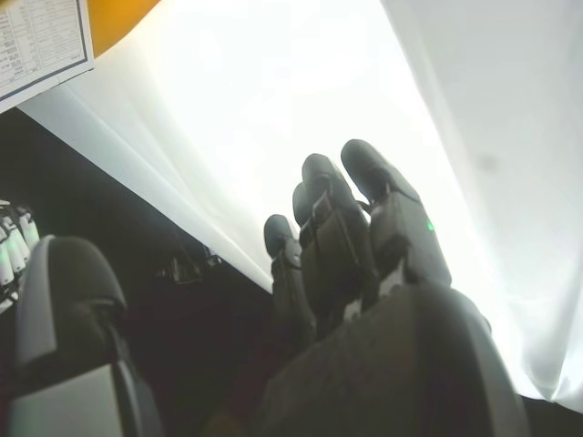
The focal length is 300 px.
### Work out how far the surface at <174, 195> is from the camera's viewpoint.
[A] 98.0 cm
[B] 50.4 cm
B

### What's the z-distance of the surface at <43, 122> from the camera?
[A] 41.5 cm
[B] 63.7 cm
A

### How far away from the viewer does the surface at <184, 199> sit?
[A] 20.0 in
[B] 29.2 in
A

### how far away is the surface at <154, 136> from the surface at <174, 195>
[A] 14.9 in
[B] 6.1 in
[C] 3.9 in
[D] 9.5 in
C

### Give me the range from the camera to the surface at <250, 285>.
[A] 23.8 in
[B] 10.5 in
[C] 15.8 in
A

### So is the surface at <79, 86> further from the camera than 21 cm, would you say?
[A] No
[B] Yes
B

